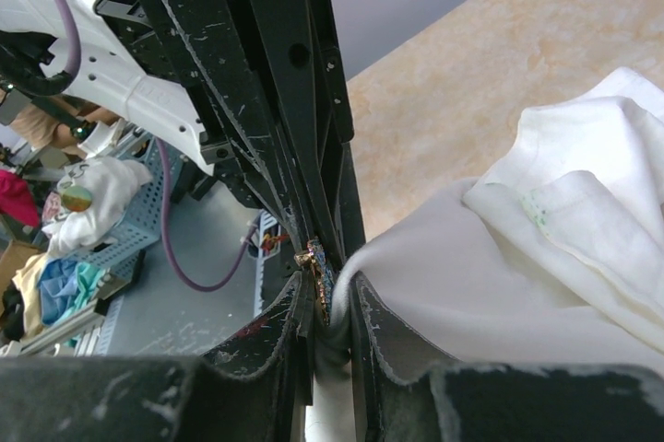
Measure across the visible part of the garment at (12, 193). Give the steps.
Actual size: about 25.0 cm
Opposite edges: (5, 214), (19, 177)
Apparent size = sqrt((19 - 5)^2 + (214 - 177)^2) = 40 px
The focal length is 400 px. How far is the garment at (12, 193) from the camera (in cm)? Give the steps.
Depth = focal length * actual size / apparent size = 400 * 25.0 / 40 = 250.0 cm
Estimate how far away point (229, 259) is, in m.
0.600
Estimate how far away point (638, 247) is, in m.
0.243
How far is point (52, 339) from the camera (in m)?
0.784
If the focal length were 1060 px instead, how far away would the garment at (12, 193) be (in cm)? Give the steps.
Depth = focal length * actual size / apparent size = 1060 * 25.0 / 40 = 662.5 cm
